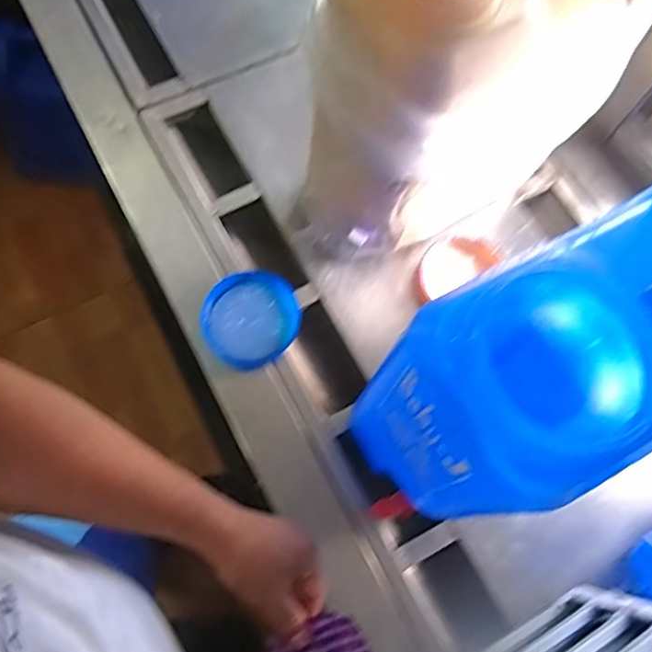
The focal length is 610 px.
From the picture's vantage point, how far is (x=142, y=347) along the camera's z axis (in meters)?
1.485

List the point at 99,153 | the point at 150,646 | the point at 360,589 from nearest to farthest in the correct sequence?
1. the point at 150,646
2. the point at 360,589
3. the point at 99,153

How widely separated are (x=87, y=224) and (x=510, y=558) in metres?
1.244

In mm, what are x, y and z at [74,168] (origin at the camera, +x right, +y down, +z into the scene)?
(-628, -392, 1474)

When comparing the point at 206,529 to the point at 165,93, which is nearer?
the point at 206,529

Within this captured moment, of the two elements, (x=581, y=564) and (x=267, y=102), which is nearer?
(x=581, y=564)

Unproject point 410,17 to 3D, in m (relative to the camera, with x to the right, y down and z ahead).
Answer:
(0.068, -0.251, 0.490)

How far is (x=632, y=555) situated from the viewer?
76.2 centimetres

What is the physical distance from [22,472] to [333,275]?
0.536 meters

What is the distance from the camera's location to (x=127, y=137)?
35.59 inches

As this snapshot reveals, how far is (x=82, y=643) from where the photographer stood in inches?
13.34

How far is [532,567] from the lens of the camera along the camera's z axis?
0.760m

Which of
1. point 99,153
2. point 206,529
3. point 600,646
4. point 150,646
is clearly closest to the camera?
point 150,646

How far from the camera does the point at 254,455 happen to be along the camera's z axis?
0.790 metres

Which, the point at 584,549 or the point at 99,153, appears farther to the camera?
the point at 99,153

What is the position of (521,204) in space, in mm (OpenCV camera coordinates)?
(302, -189, 955)

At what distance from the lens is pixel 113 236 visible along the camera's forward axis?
59.32 inches

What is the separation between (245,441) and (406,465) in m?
0.260

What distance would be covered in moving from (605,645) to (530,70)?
57.0cm

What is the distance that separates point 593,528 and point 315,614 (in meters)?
0.443

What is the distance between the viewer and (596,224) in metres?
0.505

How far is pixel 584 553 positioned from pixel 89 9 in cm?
114.0

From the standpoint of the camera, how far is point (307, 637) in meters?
0.501
